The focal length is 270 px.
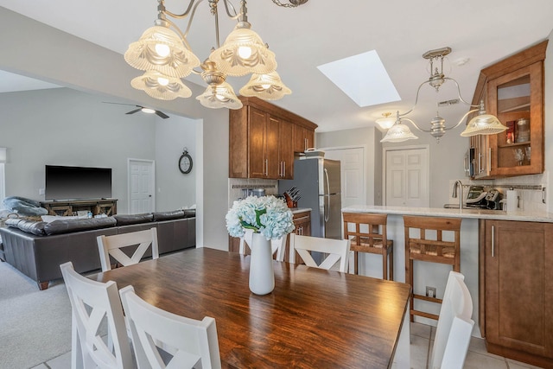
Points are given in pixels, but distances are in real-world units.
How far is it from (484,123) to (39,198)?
8431 mm

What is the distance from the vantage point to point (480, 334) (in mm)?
2168

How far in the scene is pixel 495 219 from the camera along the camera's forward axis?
1986 mm

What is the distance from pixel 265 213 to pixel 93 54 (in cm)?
211

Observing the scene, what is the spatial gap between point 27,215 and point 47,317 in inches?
165

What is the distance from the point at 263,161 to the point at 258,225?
2660mm

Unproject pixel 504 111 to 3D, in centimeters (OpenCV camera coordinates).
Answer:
(211, -67, 248)

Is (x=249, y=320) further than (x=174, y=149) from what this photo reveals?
No

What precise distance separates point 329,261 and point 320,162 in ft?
8.63

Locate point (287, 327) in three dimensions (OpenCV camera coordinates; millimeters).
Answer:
(39, 513, 963)

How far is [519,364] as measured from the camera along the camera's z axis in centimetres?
187

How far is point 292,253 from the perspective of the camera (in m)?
1.89

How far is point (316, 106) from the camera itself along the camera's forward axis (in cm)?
396

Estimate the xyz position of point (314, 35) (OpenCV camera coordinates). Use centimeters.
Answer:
(29, -114, 204)

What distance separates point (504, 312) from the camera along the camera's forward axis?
76.5 inches

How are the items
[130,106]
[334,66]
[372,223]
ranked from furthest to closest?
[130,106] > [334,66] > [372,223]

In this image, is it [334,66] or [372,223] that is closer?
[372,223]

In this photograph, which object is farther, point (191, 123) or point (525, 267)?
point (191, 123)

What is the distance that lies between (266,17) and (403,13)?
3.01ft

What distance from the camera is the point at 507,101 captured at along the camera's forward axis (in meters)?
2.47

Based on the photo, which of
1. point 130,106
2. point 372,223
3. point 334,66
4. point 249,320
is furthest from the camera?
point 130,106

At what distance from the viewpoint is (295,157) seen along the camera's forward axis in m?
4.73

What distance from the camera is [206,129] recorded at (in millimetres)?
3273
